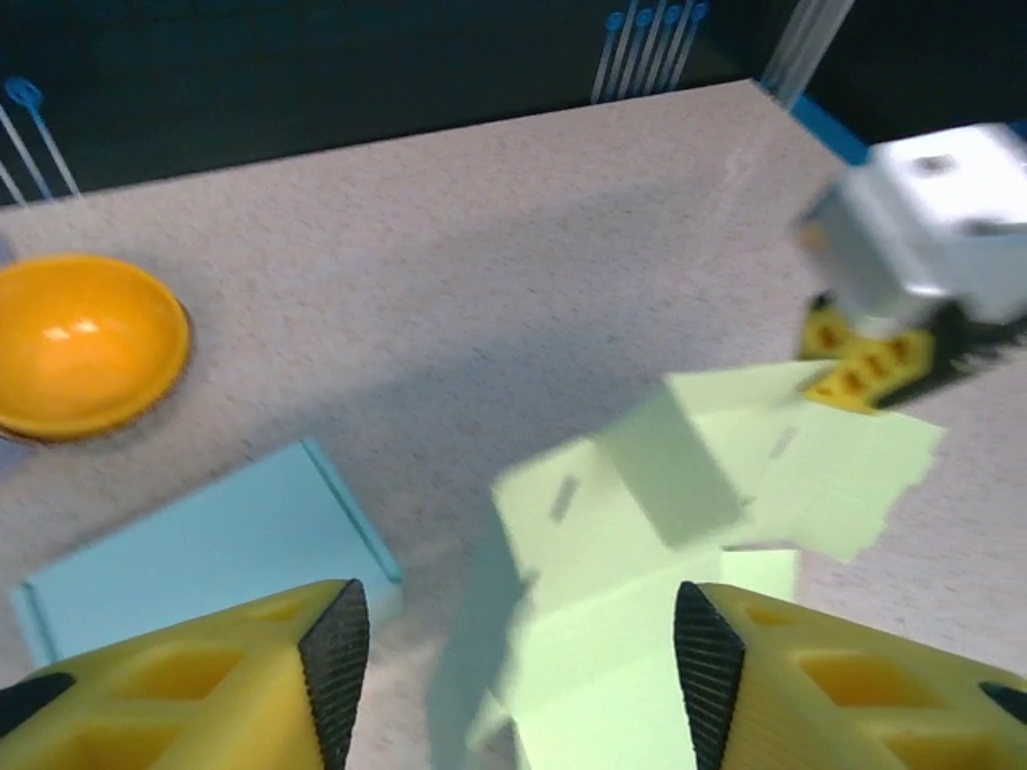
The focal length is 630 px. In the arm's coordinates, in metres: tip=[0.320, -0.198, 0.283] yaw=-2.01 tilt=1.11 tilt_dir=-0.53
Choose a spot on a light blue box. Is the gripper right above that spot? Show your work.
Light blue box: pixel (280, 525)
Going straight down, the gripper lands at: (419, 768)
Error right in the picture ≈ -0.086 m
Error up in the picture ≈ 0.103 m
Picture right, in the arm's axes = (cos(yaw), sin(yaw)) = (cos(-2.01), sin(-2.01)) = (-0.425, -0.905)
Picture up, in the arm's axes = (-sin(yaw), cos(yaw)) = (0.905, -0.425)
Move = error right * picture right + error up * picture up = -0.086 * (-0.425, -0.905) + 0.103 * (0.905, -0.425) = (0.130, 0.034) m
Target = tip + move = (0.320, -0.198) + (0.130, 0.034) = (0.450, -0.164) m
Length of the move = sqrt(0.130^2 + 0.034^2) = 0.134 m
Lined up (within 0.02 m)? 0.134 >= 0.02, so no
